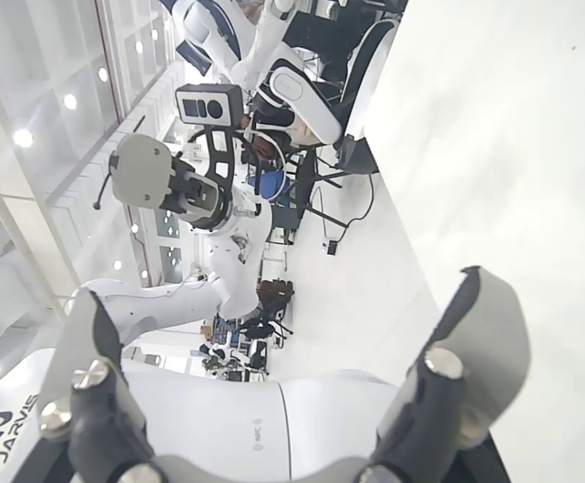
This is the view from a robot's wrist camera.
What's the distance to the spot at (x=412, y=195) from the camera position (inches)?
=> Looks like 15.1in.
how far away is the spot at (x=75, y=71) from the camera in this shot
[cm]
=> 483.7cm or so.
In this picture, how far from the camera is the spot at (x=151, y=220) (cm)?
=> I'd say 613.1cm.
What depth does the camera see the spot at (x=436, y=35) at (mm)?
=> 391mm.
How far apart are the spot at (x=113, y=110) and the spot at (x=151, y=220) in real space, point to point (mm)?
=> Best guess: 2082mm.
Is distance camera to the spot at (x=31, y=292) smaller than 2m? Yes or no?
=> no
